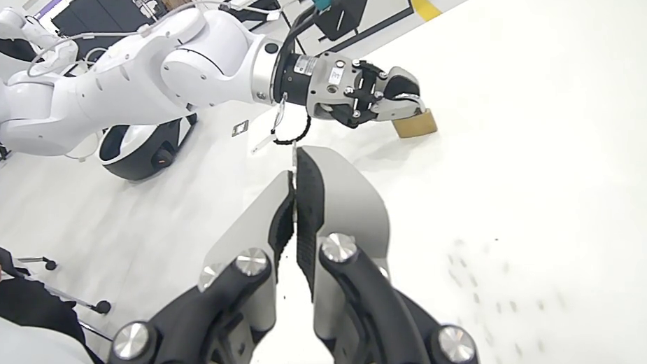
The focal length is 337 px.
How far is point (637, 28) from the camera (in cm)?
32.3
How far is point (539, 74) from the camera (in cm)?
35.4
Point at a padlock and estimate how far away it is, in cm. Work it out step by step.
Pixel: (417, 121)
Endpoints: (397, 132), (433, 120)
Apparent span = sqrt((433 - 397)^2 + (132 - 120)^2) = 38 px
Physical span ≈ 4.2 cm
Distance = focal length * physical span / apparent span = 337 * 4.2 / 38 = 37.2 cm
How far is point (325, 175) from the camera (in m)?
0.103
